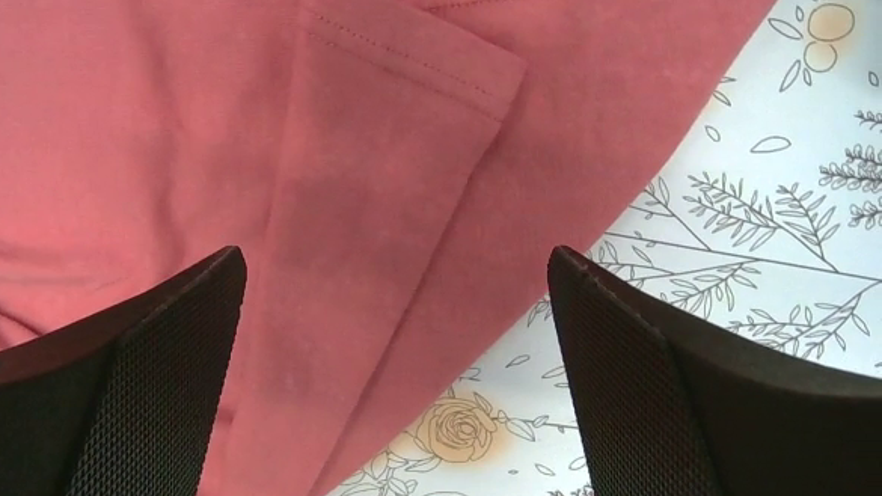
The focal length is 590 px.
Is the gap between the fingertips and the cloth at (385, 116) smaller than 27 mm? No.
